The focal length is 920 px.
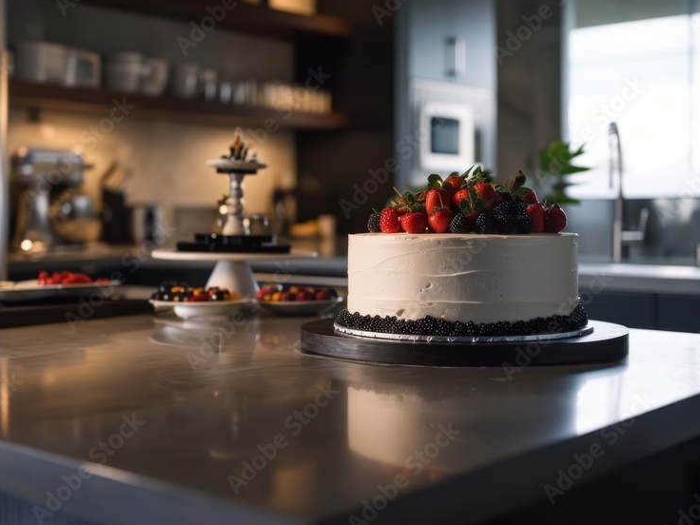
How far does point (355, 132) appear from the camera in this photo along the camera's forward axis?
4.90 m

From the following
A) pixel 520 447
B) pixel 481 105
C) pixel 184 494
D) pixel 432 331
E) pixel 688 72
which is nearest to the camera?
pixel 184 494

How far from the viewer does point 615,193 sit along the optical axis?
388cm

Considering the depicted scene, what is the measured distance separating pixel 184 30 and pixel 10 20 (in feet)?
3.17

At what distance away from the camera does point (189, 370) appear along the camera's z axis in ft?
4.02

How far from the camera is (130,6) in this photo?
4.25 meters

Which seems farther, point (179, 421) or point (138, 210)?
point (138, 210)

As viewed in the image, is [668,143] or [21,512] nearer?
[21,512]

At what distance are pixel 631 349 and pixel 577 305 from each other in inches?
4.2

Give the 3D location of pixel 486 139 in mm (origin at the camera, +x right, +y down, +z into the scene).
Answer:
(789, -712, 5332)

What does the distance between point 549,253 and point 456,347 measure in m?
0.22

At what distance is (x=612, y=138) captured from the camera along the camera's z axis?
3850 mm

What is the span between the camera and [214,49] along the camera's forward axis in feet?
15.6

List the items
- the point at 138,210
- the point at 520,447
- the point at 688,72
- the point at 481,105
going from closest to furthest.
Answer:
the point at 520,447, the point at 688,72, the point at 138,210, the point at 481,105

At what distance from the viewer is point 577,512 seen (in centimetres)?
100

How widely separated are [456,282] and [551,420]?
45 centimetres

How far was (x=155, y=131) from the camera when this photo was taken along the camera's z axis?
4.55 meters

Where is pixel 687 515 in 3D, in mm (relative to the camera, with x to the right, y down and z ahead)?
(433, 324, 1190)

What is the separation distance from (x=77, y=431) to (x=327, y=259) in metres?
2.98

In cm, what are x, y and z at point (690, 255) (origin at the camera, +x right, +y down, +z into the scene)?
(135, -3, 368)

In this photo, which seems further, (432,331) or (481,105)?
(481,105)

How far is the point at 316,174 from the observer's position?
16.9 feet

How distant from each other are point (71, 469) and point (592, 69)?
3655mm
